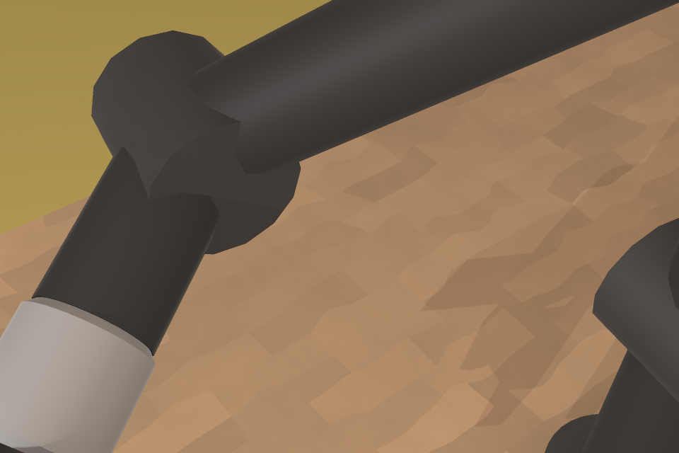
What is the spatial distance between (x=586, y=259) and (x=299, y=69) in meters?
0.33

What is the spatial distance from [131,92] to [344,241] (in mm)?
263

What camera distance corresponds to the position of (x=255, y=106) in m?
0.24

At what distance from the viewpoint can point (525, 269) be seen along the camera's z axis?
1.651ft

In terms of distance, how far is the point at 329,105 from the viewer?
23.8 centimetres

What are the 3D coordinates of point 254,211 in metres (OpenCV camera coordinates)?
(-0.028, -0.005, 0.276)

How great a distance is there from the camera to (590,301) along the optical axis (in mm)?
487

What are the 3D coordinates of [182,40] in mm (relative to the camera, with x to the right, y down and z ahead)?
(-53, -62, 280)

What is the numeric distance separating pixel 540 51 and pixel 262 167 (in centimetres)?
9.2

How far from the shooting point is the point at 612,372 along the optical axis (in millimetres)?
450

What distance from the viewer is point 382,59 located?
226 mm

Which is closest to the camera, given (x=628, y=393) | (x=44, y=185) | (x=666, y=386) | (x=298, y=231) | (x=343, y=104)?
(x=343, y=104)

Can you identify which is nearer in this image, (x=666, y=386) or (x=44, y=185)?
(x=666, y=386)

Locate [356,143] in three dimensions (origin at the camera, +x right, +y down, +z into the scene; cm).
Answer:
(1.2, -5.8, 58.4)

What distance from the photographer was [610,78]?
655 mm

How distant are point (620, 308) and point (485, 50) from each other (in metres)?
0.12

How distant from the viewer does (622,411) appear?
32.1 centimetres

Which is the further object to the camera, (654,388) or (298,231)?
(298,231)

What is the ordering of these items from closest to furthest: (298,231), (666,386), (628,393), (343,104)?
(343,104)
(666,386)
(628,393)
(298,231)

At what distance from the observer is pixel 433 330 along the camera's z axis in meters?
0.47

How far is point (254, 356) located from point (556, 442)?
0.16 metres

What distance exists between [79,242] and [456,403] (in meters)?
0.25
